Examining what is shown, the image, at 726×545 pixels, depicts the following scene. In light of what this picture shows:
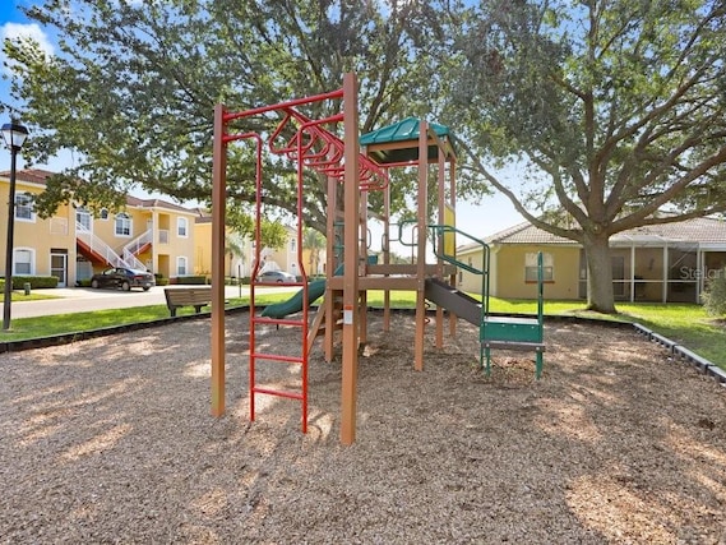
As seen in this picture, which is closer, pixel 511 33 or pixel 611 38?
pixel 511 33

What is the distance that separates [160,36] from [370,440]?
38.1 ft

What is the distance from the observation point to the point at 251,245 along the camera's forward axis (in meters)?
42.2

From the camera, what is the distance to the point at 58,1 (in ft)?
35.8

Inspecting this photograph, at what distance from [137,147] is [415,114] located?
7319mm

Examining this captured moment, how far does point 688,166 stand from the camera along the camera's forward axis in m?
12.8

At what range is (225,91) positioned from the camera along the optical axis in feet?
35.4

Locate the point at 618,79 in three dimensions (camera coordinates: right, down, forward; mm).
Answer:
(5360, -4059, 9593)

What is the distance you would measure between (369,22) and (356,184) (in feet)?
30.8

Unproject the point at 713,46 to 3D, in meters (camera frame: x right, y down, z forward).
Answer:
(7.07, -4.56, 9.26)

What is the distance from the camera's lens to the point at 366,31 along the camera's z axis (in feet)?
36.7

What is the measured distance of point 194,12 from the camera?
1119cm

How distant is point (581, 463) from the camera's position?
3.28 m

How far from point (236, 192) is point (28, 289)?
11400 millimetres

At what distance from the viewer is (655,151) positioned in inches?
510

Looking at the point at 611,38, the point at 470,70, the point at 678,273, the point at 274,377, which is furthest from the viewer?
the point at 678,273

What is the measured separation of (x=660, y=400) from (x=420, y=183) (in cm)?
378

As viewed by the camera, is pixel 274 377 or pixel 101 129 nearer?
pixel 274 377

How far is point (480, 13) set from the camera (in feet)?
32.1

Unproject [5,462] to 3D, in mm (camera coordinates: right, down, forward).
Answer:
(-2566, 1364, 3109)

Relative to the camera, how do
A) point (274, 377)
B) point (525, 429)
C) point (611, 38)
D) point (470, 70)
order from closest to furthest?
1. point (525, 429)
2. point (274, 377)
3. point (470, 70)
4. point (611, 38)

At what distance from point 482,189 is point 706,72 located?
6.48 m

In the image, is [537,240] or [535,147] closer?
[535,147]
